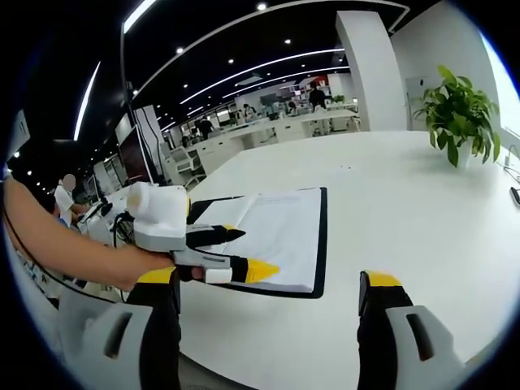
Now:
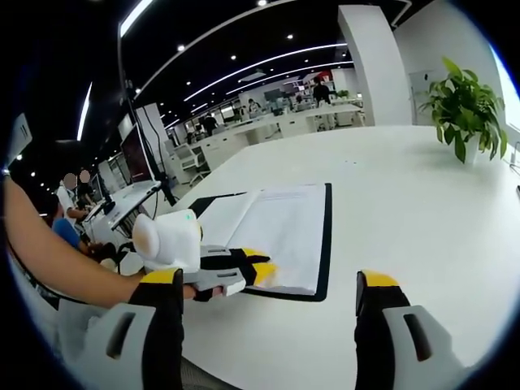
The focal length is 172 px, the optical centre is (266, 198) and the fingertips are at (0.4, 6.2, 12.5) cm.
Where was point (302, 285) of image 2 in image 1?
[300, 283]
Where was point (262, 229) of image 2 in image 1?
[259, 232]
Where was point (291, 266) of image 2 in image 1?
[288, 265]
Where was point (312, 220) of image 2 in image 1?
[308, 223]
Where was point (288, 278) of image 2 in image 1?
[286, 277]
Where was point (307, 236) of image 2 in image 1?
[304, 237]
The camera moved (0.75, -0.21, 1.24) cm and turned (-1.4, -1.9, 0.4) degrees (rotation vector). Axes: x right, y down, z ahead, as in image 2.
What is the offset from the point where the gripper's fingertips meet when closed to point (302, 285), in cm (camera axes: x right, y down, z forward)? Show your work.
Same point in image 1: (300, 283)
Lens distortion: too large to triangulate
Depth by eye ≈ 21.5 cm
Right of the camera ≈ 5.0 cm
Down from the camera ≈ 12.1 cm
From the fingertips = (right, down, depth) - fingertips = (5.0, 12.1, 21.5) - (0.4, 6.2, 12.5) = (4.6, 5.9, 9.0) cm
Between the fingers? no
